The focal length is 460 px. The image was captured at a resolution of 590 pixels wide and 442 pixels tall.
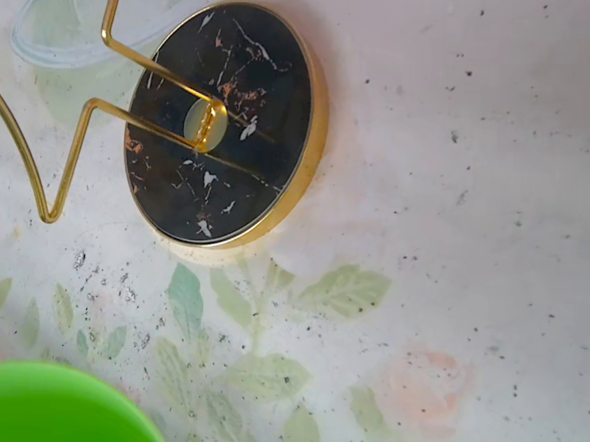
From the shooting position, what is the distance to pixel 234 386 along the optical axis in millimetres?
301

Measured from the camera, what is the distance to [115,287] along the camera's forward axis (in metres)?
0.35

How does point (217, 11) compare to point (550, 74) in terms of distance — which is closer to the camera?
point (550, 74)

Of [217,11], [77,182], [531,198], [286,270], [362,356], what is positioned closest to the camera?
[531,198]

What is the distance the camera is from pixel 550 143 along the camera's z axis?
252 mm

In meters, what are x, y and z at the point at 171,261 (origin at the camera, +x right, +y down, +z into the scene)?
(-0.095, 0.029, 0.334)

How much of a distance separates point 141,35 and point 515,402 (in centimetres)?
35.0

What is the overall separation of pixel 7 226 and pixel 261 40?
0.32 meters

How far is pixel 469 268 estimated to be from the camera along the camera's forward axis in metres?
0.26

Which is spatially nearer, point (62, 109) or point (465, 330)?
point (465, 330)

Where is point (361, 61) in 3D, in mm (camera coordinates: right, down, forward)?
(35, -86, 294)

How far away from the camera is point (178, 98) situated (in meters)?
0.32

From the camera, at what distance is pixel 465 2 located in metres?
0.28

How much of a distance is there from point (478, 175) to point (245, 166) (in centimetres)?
12.6

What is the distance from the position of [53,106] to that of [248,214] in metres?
0.26

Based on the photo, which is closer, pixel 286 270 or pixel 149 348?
pixel 286 270

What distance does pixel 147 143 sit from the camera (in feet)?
1.09

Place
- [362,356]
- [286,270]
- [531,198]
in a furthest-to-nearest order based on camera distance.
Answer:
[286,270], [362,356], [531,198]

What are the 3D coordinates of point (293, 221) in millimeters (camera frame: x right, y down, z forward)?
(-4, 2, 298)

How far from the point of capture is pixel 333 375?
0.28m

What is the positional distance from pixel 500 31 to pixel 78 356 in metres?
0.36

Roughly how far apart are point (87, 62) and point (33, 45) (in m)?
0.10

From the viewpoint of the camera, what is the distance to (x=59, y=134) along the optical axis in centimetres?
40.8
